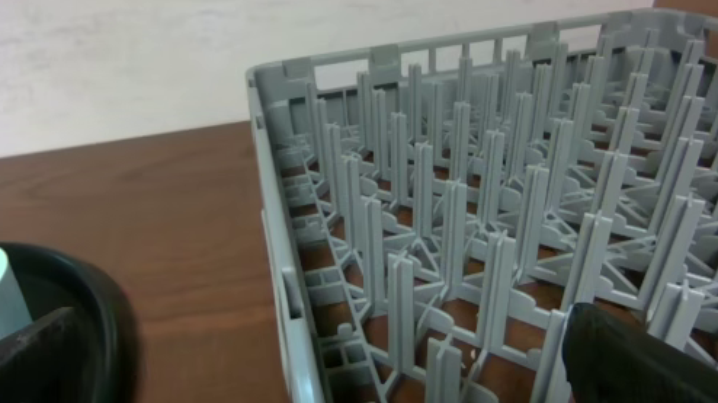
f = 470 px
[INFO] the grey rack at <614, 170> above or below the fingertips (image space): above
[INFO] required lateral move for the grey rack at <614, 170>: right
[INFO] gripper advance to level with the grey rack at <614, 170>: 19.8 cm
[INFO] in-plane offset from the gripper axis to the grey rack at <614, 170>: right: 18.1 cm / down: 4.9 cm
